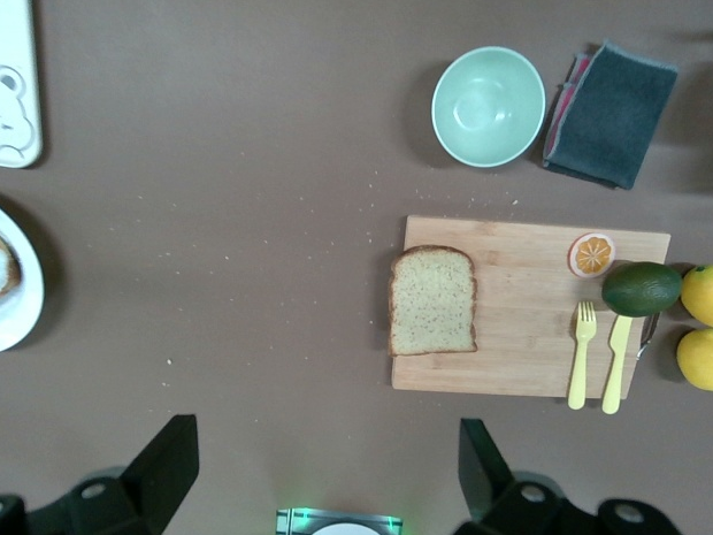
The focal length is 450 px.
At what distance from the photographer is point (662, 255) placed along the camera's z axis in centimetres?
54.8

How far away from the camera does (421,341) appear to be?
565mm

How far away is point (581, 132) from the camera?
1.642 feet

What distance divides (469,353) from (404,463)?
0.669ft

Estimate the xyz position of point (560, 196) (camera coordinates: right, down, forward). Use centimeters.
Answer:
(25.1, -8.8, 54.2)

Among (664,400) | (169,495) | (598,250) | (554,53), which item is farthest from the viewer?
(664,400)

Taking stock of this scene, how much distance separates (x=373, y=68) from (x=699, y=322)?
541 millimetres

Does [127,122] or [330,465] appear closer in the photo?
[127,122]

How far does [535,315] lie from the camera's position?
0.573 meters

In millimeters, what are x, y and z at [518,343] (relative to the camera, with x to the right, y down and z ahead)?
(214, 100, 585)

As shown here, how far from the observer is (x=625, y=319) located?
570 millimetres

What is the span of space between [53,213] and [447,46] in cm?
51.7

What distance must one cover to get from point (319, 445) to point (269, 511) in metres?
0.146

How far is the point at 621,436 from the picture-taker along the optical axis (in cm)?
64.0

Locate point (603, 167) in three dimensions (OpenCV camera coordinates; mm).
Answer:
(286, -116, 510)

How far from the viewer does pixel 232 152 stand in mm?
531

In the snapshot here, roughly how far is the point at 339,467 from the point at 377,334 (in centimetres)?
22.4

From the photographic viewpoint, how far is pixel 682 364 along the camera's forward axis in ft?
1.902

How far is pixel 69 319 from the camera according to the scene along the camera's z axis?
0.596 meters

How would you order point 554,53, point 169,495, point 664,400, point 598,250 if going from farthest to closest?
point 664,400 → point 598,250 → point 554,53 → point 169,495

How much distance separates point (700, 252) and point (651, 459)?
12.55 inches

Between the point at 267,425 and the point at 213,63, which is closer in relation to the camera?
the point at 213,63
